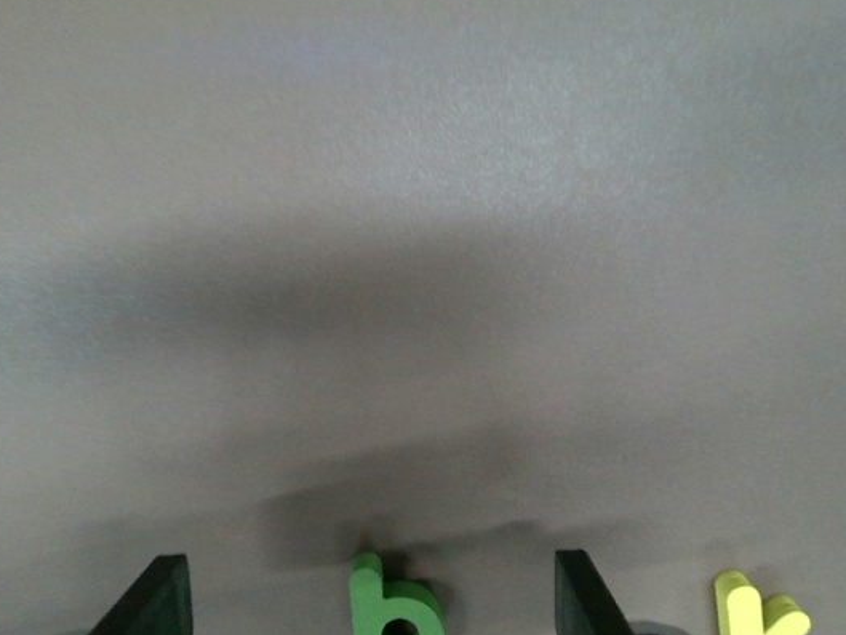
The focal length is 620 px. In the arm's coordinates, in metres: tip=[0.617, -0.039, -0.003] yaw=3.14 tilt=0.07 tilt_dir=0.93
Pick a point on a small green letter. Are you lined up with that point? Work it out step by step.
Small green letter: at (399, 618)
Going straight down, the gripper lands at: (373, 562)
Offset right in the picture ≈ 0.006 m
Offset up in the picture ≈ -0.019 m
Picture right, in the arm's axes = (cos(yaw), sin(yaw)) = (cos(3.14), sin(3.14)) = (-1.000, 0.002)
Picture up, in the arm's axes = (-sin(yaw), cos(yaw)) = (-0.002, -1.000)
Move = offset right · picture right + offset up · picture up = 0.006 · (-1.000, 0.002) + (-0.019) · (-0.002, -1.000) = (-0.006, 0.019) m
New position = tip + move = (0.617, -0.039) + (-0.006, 0.019) = (0.611, -0.020) m
Distance to move = √((-0.006)² + 0.019²) = 0.01992 m
Lined up (within 0.02 m)? 0.01992 < 0.02, so yes
